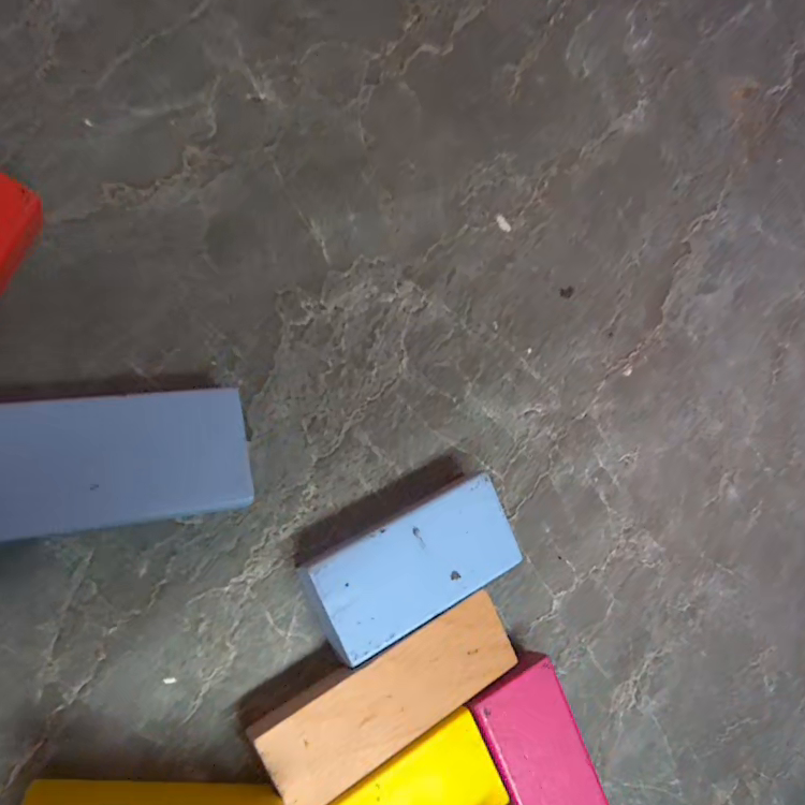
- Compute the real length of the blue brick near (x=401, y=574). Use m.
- Around 0.061 metres, longest side.
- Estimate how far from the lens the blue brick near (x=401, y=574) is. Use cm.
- About 20.0 centimetres.
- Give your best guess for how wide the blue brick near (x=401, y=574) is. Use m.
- About 0.028 metres across.
